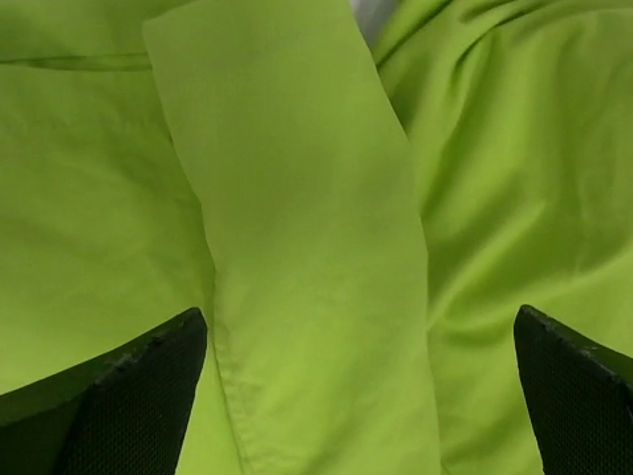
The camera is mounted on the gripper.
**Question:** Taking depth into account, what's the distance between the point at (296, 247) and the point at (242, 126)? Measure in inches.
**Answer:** It comes to 1.8 in.

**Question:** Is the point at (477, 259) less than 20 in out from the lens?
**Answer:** Yes

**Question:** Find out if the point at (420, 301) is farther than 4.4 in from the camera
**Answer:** Yes

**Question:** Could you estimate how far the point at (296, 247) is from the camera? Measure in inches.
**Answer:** I'd estimate 7.4 in.

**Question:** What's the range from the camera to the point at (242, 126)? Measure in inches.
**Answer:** The depth is 6.9 in.

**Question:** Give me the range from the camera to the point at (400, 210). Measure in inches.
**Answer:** Its depth is about 7.6 in.

